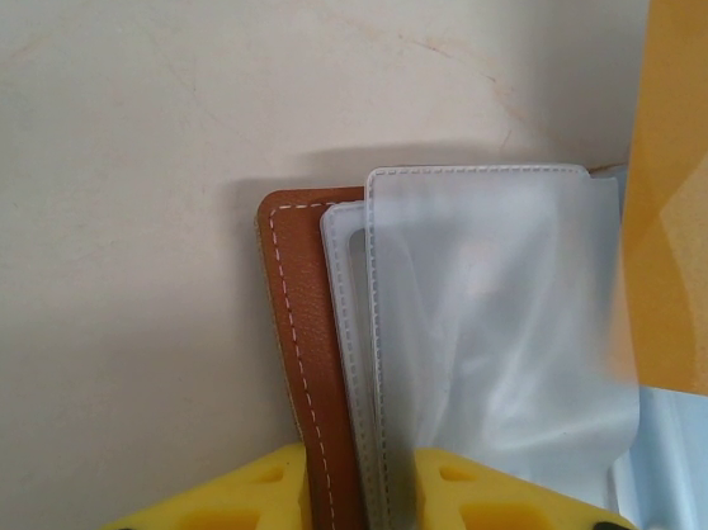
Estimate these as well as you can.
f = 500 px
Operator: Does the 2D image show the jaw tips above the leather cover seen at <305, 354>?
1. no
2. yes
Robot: 1
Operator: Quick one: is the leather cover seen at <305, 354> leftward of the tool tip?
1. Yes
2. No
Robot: 1
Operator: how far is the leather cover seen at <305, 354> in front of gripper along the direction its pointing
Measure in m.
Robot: 0.006 metres
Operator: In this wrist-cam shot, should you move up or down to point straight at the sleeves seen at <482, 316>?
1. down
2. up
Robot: 2
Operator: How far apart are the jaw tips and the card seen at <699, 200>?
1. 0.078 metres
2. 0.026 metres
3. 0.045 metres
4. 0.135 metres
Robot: 1
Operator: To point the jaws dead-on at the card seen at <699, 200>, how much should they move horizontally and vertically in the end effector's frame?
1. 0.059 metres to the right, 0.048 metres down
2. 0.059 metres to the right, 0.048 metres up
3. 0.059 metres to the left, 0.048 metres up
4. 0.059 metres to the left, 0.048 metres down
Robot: 2
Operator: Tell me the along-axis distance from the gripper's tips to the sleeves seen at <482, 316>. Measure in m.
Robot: 0.015 metres
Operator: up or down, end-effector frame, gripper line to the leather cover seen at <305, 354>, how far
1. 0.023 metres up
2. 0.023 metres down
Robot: 1
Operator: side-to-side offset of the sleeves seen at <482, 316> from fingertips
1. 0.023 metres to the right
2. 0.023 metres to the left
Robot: 1
